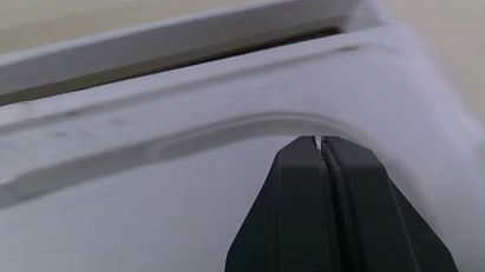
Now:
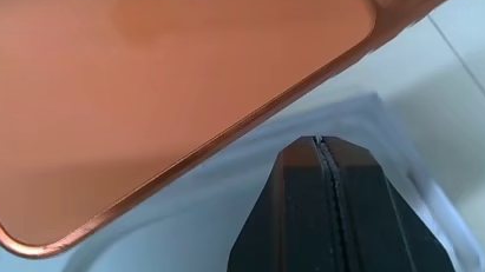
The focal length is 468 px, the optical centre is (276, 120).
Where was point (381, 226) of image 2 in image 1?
on the gripper
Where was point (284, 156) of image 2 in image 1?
on the gripper
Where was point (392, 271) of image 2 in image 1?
on the gripper
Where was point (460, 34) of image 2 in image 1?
out of view
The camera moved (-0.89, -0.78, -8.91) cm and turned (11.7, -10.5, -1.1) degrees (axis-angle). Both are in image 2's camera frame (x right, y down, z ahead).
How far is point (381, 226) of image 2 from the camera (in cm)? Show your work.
Match in image 1: it moves with the camera, so can't triangulate
Depth ≈ 6.6 cm
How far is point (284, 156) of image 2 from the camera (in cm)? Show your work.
Match in image 1: it moves with the camera, so can't triangulate
Depth ≈ 8.2 cm
